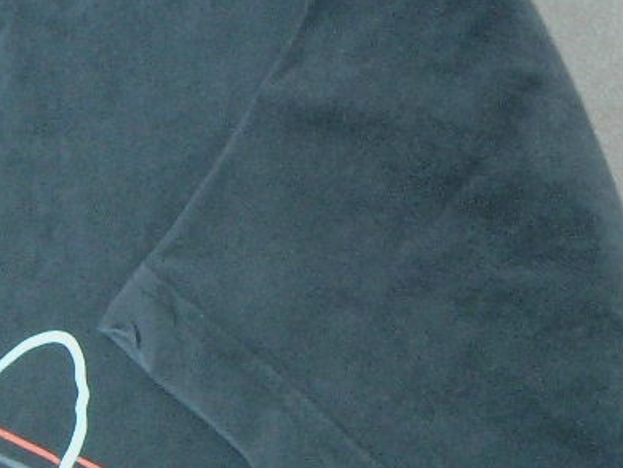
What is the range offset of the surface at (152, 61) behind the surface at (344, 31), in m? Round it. Around 0.03 m, I think.
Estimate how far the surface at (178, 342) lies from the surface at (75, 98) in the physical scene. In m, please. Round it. I get 0.09 m.
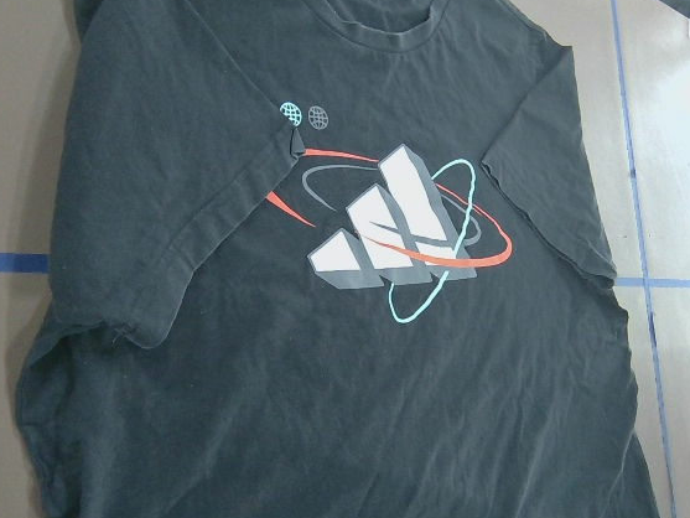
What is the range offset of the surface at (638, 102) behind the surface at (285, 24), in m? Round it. Around 0.30 m, I think.
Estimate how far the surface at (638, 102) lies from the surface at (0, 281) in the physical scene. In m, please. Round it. I get 0.73 m.
